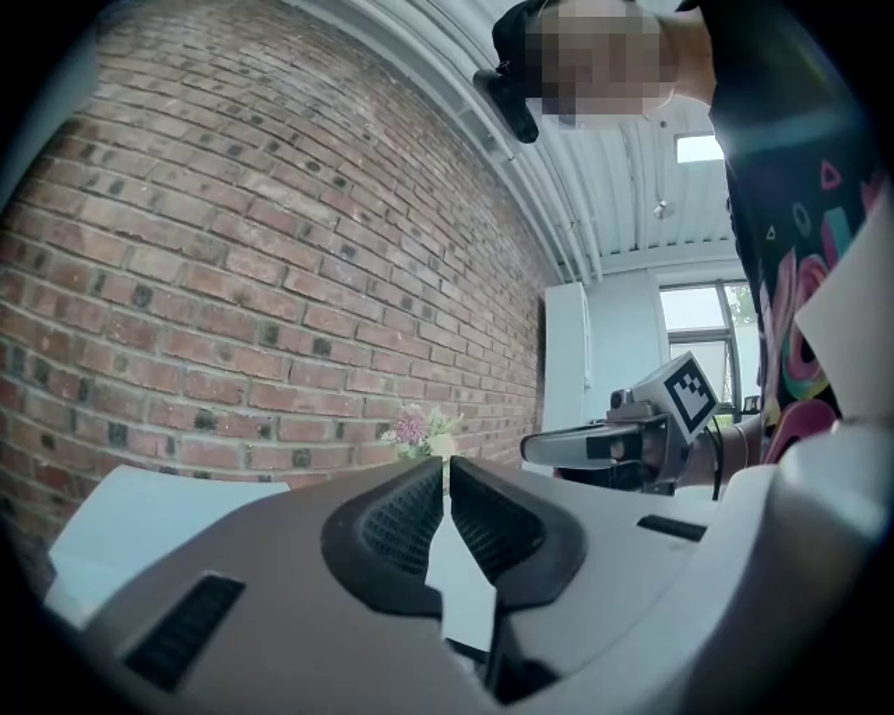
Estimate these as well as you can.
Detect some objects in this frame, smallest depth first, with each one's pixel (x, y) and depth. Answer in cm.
1. pink flower bouquet: [415, 435]; 33.6 cm
2. white cabinet: [569, 366]; 127.9 cm

